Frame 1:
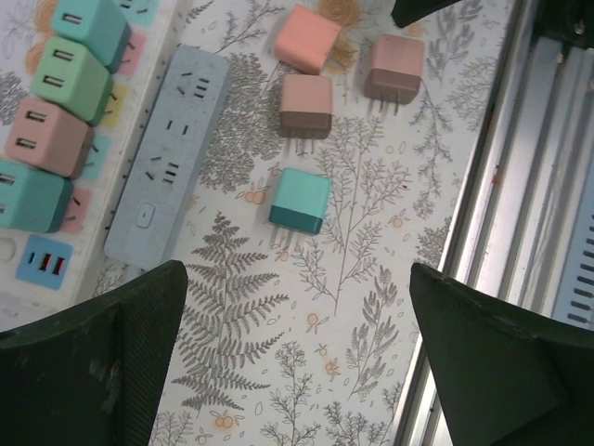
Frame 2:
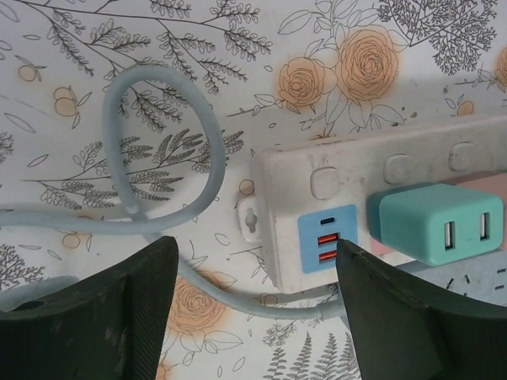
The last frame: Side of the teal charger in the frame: right.
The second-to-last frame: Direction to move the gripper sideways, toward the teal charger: left.
